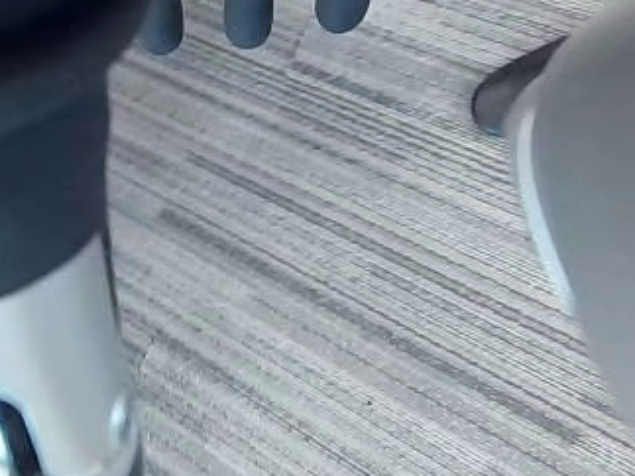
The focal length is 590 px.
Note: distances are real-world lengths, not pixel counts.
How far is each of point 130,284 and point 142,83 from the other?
0.743ft

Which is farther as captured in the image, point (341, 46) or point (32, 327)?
point (341, 46)

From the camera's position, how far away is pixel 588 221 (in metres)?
0.16

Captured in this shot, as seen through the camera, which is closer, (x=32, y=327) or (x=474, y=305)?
(x=32, y=327)

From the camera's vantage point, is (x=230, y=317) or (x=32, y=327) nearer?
(x=32, y=327)

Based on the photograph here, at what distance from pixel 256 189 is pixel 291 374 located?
0.609 ft

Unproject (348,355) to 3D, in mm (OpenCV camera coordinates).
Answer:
(26, 110, 605)

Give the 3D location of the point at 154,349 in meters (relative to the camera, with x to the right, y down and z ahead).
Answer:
(-0.175, 0.120, 0.634)

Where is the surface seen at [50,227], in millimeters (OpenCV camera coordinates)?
(-23, -1, 49)

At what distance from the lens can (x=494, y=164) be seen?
58.6 centimetres

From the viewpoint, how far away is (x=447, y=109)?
0.59 metres

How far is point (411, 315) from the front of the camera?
59.6 centimetres

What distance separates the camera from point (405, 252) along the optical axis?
59.6cm

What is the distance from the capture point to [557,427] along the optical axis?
579mm

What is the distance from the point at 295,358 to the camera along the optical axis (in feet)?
2.01

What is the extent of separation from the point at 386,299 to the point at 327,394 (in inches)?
4.21

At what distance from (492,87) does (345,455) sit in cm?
36.5

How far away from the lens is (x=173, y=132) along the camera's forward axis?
63.2 cm

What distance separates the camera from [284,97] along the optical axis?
614 millimetres

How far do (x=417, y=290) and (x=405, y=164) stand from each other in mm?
117

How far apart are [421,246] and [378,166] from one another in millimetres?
85
